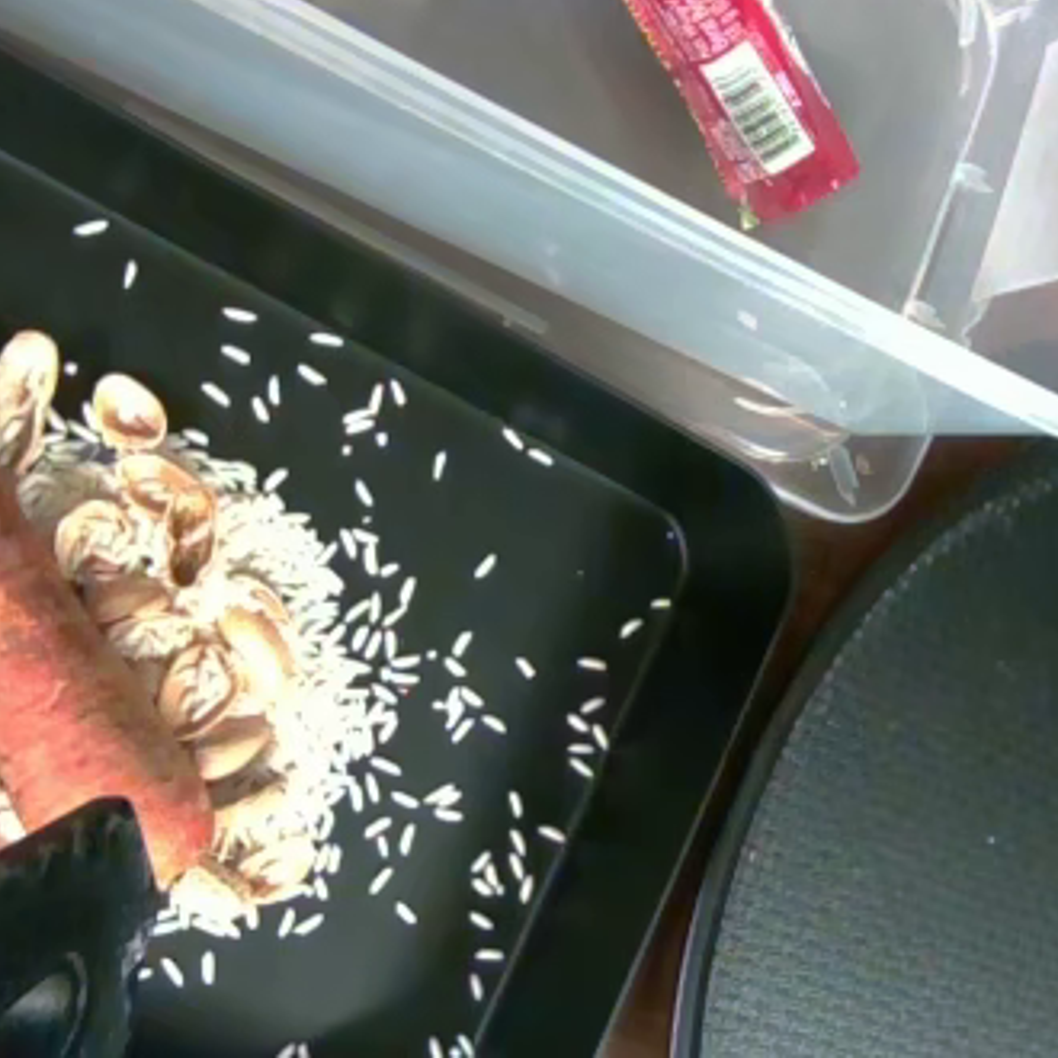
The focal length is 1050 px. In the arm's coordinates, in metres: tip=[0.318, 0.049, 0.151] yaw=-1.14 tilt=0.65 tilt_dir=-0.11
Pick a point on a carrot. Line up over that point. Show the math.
Carrot: pixel (4, 597)
Where the gripper would land: (413, 681)
Offset right in the image ≈ -0.080 m
Offset up in the image ≈ 0.020 m
Image right, in the arm's axes = (cos(yaw), sin(yaw)) = (cos(-1.14), sin(-1.14)) = (0.418, -0.909)
Image up, in the arm's axes = (-sin(yaw), cos(yaw)) = (0.909, 0.418)
Move = offset right × image right + offset up × image up = -0.080 × (0.418, -0.909) + 0.020 × (0.909, 0.418) = (-0.015, 0.081) m
New position = tip + move = (0.318, 0.049) + (-0.015, 0.081) = (0.303, 0.130) m
Length of the move = √((-0.015)² + 0.081²) = 0.082 m
Already lined up (within 0.02 m)? 0.082 ≥ 0.02, so no
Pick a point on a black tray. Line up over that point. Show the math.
Black tray: pixel (597, 546)
Where the gripper would land: (413, 681)
Offset right in the image ≈ 0.045 m
Offset up in the image ≈ 0.032 m
Image right, in the arm's axes = (cos(yaw), sin(yaw)) = (cos(-1.14), sin(-1.14)) = (0.418, -0.909)
Image up, in the arm's axes = (-sin(yaw), cos(yaw)) = (0.909, 0.418)
Move = offset right × image right + offset up × image up = 0.045 × (0.418, -0.909) + 0.032 × (0.909, 0.418) = (0.048, -0.028) m
New position = tip + move = (0.318, 0.049) + (0.048, -0.028) = (0.366, 0.021) m
Length of the move = √(0.048² + (-0.028)²) = 0.056 m
Already lined up (within 0.02 m)? 0.056 ≥ 0.02, so no
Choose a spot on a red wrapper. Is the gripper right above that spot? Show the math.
Red wrapper: pixel (716, 49)
Where the gripper would land: (413, 681)
Offset right in the image ≈ 0.069 m
Offset up in the image ≈ 0.160 m
Image right, in the arm's axes = (cos(yaw), sin(yaw)) = (cos(-1.14), sin(-1.14)) = (0.418, -0.909)
Image up, in the arm's axes = (-sin(yaw), cos(yaw)) = (0.909, 0.418)
Move = offset right × image right + offset up × image up = 0.069 × (0.418, -0.909) + 0.160 × (0.909, 0.418) = (0.174, 0.004) m
New position = tip + move = (0.318, 0.049) + (0.174, 0.004) = (0.492, 0.053) m
Length of the move = √(0.174² + 0.004²) = 0.174 m
Lined up (within 0.02 m)? 0.174 ≥ 0.02, so no
